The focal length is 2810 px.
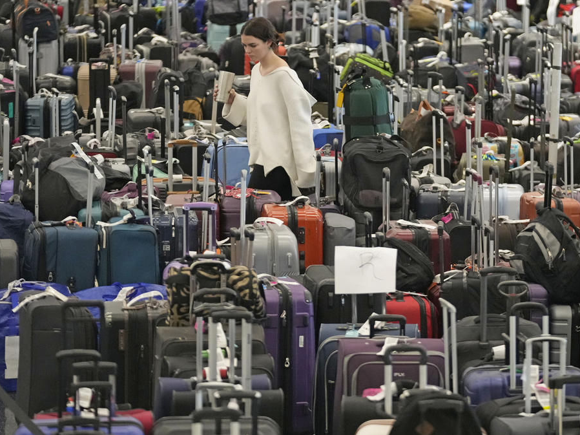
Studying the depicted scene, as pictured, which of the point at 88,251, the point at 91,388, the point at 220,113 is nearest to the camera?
the point at 91,388

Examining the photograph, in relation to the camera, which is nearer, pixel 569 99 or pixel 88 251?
pixel 88 251

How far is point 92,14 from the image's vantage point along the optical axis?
103 feet

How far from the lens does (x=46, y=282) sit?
555 inches

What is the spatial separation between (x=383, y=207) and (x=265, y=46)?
1.09m

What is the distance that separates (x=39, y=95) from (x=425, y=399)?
45.4 feet

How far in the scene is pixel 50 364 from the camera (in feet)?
39.4

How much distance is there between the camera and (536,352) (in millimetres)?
11432

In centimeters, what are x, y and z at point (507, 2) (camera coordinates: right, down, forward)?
(285, -280, 3663)

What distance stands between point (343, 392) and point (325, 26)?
1789cm

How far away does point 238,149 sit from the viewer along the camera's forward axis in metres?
18.2

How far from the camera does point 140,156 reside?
1906 cm

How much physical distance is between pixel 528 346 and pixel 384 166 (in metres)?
5.97

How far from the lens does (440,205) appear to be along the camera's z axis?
54.2 ft

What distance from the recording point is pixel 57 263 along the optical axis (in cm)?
1436

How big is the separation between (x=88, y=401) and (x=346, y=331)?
2422mm

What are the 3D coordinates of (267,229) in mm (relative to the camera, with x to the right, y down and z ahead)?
(-114, 63, 14312)

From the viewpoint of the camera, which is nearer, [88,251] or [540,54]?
[88,251]

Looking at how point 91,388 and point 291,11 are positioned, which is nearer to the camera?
point 91,388

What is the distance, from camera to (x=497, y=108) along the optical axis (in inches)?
900

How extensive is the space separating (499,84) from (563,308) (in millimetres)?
12780

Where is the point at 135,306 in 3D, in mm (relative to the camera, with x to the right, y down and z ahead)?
(-698, 399, 12663)

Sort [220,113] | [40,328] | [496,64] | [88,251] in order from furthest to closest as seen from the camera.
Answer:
[496,64] > [220,113] > [88,251] > [40,328]
